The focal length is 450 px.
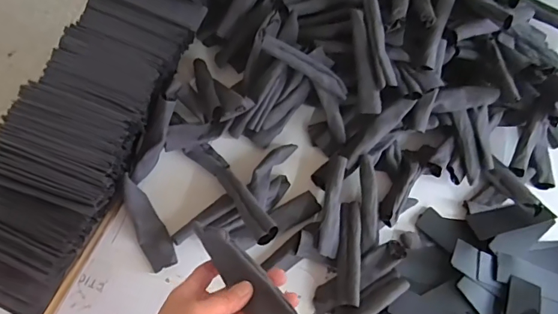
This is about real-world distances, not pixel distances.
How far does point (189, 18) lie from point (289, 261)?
1.307 feet

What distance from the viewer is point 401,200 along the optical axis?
68.2 cm

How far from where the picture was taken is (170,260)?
635mm

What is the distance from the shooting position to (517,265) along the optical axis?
2.221 feet

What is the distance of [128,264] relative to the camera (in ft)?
2.08

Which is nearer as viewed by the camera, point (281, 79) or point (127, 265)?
point (127, 265)

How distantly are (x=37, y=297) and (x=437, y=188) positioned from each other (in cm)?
60.6

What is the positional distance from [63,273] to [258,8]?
19.22 inches

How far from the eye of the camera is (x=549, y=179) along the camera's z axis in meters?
0.76

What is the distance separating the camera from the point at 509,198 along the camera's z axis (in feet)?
2.43

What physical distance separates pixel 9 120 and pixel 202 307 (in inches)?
15.71

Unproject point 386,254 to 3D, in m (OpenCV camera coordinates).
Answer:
(0.151, 0.138, 0.639)

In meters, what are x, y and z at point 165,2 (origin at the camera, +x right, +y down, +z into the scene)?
(-0.174, -0.237, 0.694)

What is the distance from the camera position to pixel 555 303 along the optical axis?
65.3 cm

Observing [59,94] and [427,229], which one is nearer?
[59,94]

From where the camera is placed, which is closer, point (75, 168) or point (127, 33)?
point (75, 168)

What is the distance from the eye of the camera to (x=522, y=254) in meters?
0.69

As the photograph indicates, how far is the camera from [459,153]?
2.387 feet

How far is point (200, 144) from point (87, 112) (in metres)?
0.17

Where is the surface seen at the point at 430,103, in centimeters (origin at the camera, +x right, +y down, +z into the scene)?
(22.9, -8.0, 68.5)
